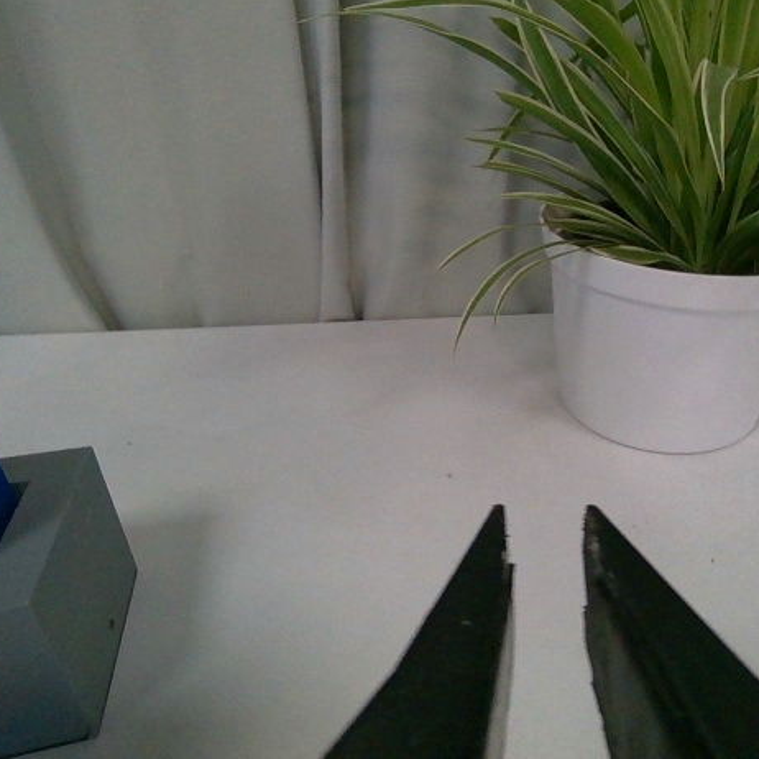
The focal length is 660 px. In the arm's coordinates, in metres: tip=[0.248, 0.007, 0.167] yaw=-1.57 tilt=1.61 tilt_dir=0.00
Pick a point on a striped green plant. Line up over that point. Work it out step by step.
Striped green plant: pixel (672, 151)
Spot straight below the gripper: below the image
Gap right in the image: about 0.098 m
Gap up in the image: about 0.286 m
Image right, in the arm's axes = (cos(yaw), sin(yaw)) = (cos(-1.57), sin(-1.57)) = (0.001, -1.000)
Image up, in the arm's axes = (-sin(yaw), cos(yaw)) = (1.000, 0.001)
Move = gap right * image right + gap up * image up = 0.098 * (0.001, -1.000) + 0.286 * (1.000, 0.001) = (0.286, -0.098) m
New position = tip + move = (0.248, 0.007) + (0.286, -0.098) = (0.534, -0.091) m
Distance to move = sqrt(0.286^2 + (-0.098)^2) = 0.302 m
Lined up before moving (within 0.02 m)? 0.302 >= 0.02, so no
